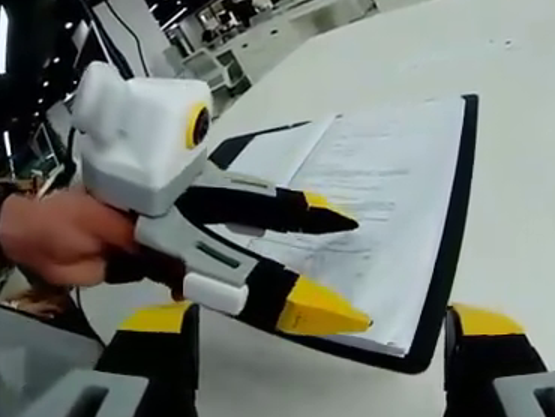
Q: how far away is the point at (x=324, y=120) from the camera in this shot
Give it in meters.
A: about 0.446 m
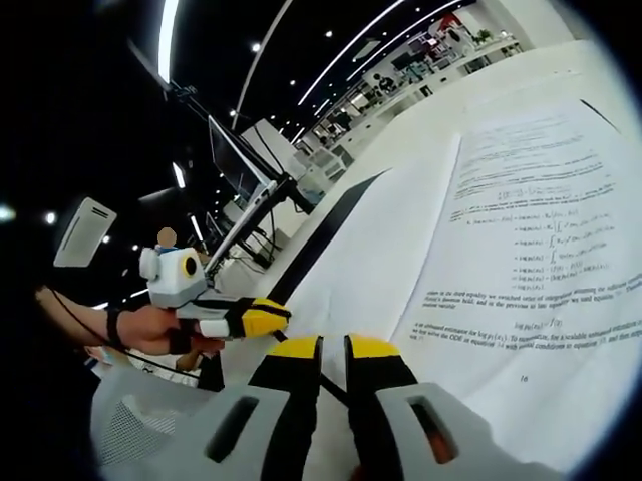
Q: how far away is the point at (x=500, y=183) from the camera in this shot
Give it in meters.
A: about 0.112 m
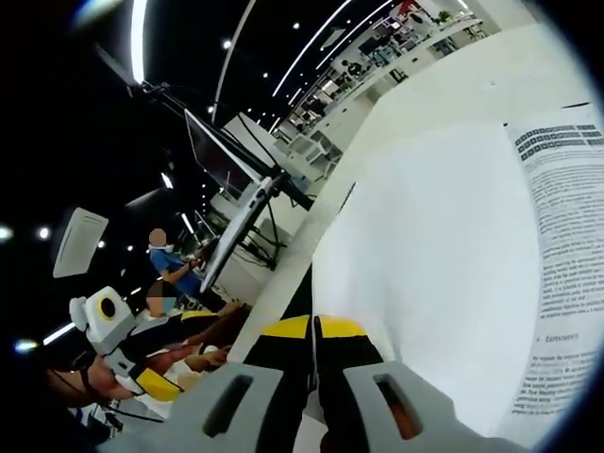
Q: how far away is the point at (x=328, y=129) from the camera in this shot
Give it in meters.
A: about 2.479 m
